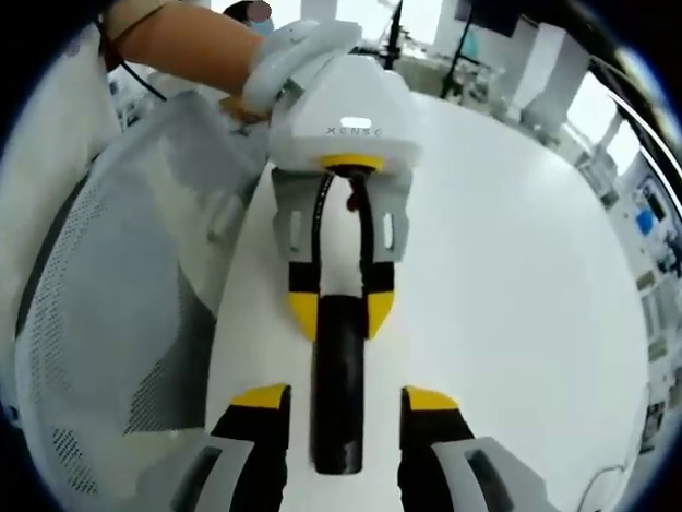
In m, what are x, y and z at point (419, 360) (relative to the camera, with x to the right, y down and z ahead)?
(0.074, 0.097, 0.191)

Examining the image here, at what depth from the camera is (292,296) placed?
0.548 ft

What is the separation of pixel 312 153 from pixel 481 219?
11.66 inches

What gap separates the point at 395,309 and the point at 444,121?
49.0cm

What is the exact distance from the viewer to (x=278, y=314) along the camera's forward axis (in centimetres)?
20.4

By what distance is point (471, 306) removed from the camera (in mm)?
221

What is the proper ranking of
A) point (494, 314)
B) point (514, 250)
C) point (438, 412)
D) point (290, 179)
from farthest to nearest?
point (514, 250)
point (494, 314)
point (290, 179)
point (438, 412)

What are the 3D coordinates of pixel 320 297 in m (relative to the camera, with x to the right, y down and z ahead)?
(-0.018, 0.036, 0.200)

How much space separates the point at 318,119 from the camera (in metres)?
0.07

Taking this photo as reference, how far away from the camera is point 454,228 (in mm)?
274

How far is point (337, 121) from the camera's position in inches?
2.93

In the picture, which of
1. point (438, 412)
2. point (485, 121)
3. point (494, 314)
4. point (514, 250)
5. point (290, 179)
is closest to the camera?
point (438, 412)

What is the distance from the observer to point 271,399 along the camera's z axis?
0.274 feet

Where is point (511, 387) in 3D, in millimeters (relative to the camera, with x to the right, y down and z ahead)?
(192, 142, 174)

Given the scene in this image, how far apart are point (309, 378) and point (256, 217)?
0.18 meters

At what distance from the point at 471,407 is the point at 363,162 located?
23.7cm

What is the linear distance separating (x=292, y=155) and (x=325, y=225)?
6.62 inches

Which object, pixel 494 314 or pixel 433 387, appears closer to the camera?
pixel 433 387

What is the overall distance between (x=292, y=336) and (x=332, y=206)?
6.13 inches

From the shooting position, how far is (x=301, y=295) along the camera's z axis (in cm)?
16.7

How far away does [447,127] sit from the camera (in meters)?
0.44

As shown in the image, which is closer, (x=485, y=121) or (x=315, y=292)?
(x=315, y=292)

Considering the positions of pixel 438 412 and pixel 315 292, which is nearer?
pixel 438 412
